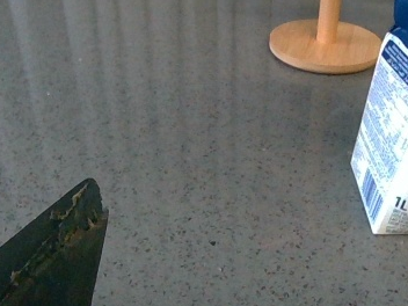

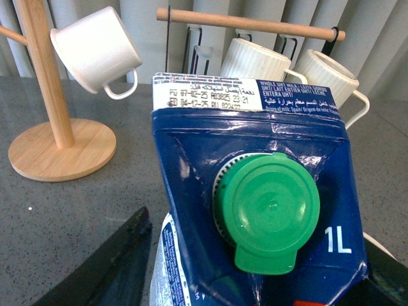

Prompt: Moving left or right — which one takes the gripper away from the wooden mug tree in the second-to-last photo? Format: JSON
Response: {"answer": "left"}

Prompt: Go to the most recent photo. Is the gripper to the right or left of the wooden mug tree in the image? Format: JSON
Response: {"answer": "right"}

